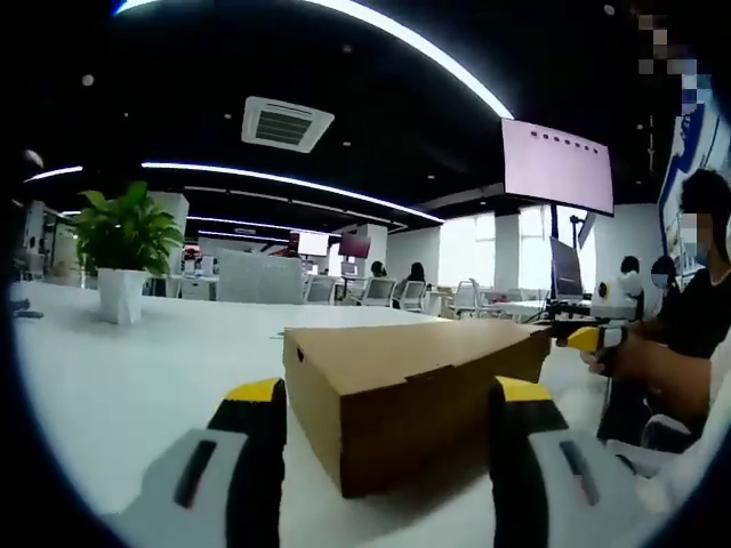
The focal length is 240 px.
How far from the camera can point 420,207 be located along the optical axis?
546.5 centimetres

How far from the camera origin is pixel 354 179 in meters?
4.143

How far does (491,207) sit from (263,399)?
5926 mm

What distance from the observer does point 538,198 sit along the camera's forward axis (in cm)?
80.1

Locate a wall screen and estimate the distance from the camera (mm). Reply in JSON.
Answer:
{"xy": [556, 166], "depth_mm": 750}

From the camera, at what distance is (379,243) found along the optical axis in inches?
239.03

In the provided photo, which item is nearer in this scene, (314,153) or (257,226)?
(314,153)

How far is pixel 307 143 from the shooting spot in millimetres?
2489

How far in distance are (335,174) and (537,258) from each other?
4.302 m

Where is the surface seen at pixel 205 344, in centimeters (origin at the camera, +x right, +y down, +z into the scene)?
(-35.0, 13.1, 36.2)

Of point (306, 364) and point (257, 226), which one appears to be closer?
point (306, 364)

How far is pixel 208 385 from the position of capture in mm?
227

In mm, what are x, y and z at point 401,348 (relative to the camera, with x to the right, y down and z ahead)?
(15, 59, 193)

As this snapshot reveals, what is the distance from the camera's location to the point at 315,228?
6.005 meters

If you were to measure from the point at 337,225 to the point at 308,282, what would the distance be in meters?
3.867

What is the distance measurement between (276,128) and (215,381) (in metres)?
2.745

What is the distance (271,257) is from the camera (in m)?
1.139

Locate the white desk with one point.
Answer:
(126, 365)

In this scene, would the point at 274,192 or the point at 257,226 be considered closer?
the point at 274,192
